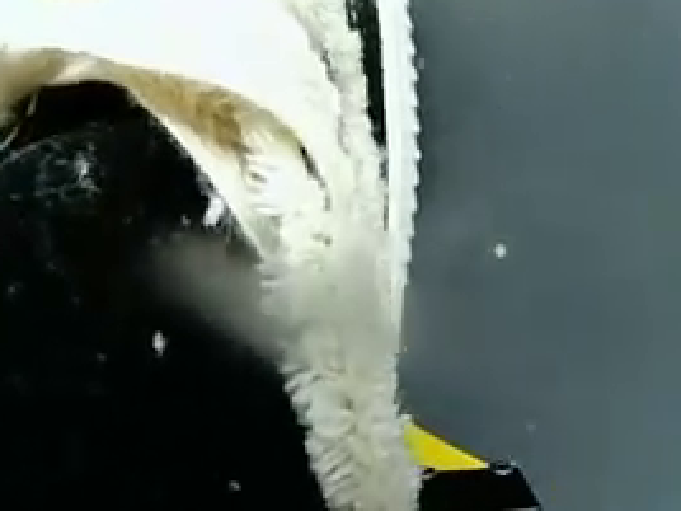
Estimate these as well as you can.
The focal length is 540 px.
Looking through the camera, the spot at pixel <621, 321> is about 14 cm away.
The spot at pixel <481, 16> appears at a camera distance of 13 cm.
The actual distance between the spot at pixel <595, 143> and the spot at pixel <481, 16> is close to 5 cm.
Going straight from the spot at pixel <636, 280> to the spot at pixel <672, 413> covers 5 cm.
